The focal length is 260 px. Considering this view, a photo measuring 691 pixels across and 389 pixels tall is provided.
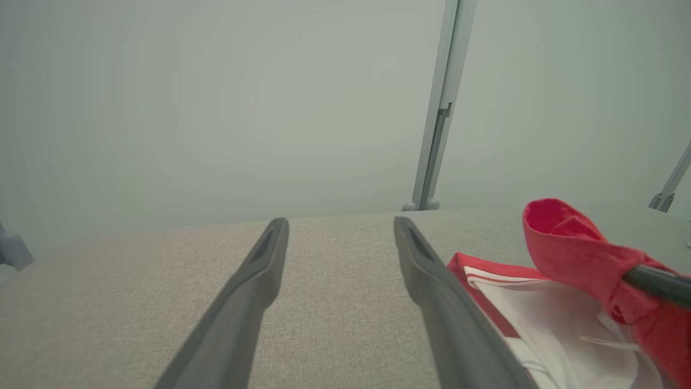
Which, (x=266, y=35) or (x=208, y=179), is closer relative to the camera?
(x=266, y=35)

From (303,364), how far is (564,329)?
20.5cm

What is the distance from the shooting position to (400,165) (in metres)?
0.685

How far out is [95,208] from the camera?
21.96 inches

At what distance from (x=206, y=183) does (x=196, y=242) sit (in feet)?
1.017

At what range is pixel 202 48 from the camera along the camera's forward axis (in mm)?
486

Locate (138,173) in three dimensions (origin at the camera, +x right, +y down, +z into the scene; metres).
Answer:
(-0.447, -0.062, 0.549)

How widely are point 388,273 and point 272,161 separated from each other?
42.8cm

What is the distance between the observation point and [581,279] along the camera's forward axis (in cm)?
17.9

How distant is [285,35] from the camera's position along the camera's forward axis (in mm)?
509

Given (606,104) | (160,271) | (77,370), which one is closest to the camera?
(77,370)

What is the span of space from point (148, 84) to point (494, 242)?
2.143ft

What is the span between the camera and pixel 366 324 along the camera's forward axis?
0.219 meters

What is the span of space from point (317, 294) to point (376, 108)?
1.585 feet

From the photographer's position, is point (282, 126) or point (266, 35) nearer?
point (266, 35)

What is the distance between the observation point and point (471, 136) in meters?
0.700

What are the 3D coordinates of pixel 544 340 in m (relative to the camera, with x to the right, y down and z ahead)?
(0.151, 0.106, 0.194)

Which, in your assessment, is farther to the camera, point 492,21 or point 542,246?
point 492,21

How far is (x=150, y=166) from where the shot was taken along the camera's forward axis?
55.0cm

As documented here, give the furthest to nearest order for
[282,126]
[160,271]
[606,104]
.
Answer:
[606,104] > [282,126] > [160,271]

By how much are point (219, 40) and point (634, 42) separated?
1026mm

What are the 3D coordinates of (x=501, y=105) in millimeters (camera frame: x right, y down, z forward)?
(400, -252, 675)

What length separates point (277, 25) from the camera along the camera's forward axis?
499 mm
